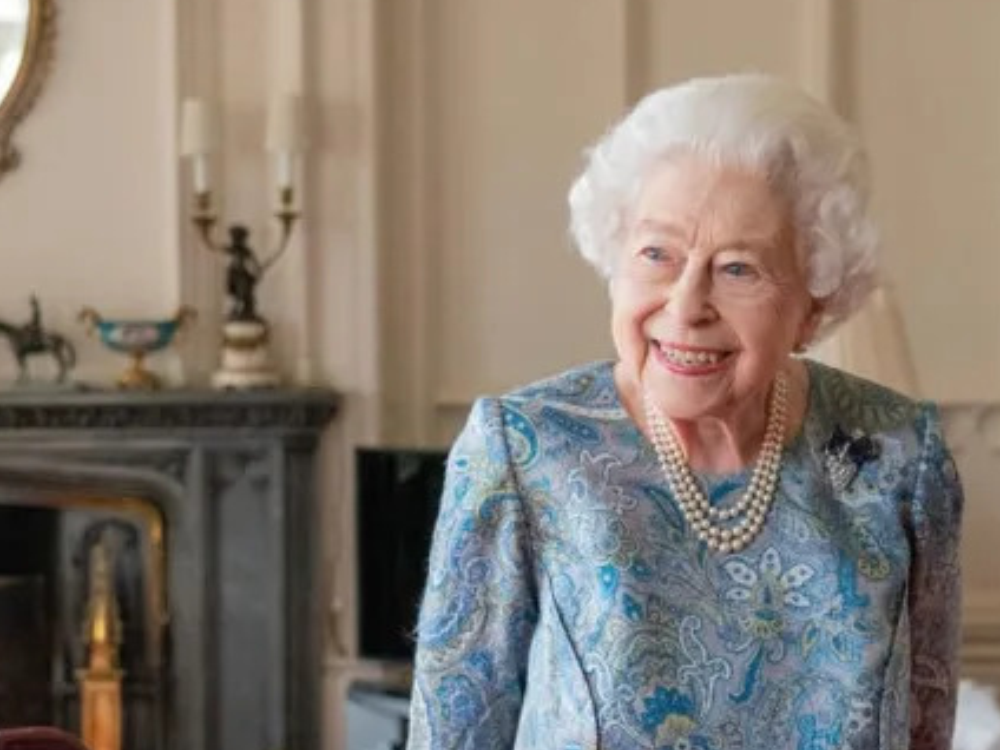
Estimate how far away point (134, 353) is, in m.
6.688
